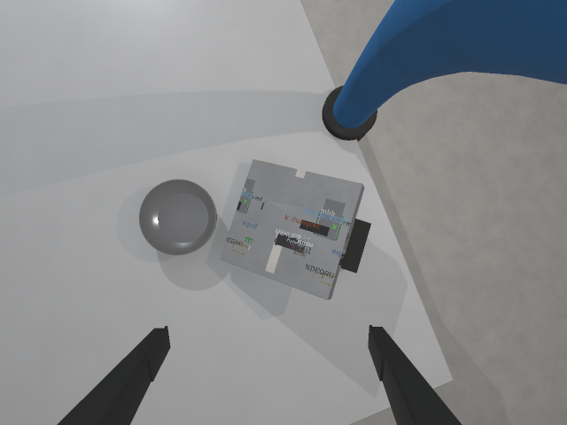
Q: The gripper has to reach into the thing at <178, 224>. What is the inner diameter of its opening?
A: 11.5 cm
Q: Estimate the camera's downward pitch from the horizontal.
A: 86°
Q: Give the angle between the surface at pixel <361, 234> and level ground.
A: 0°
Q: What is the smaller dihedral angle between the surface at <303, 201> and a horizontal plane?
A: 23°
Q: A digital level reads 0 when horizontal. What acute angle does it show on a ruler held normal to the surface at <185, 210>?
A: 90°
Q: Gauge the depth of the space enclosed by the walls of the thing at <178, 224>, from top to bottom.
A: 3.0 cm
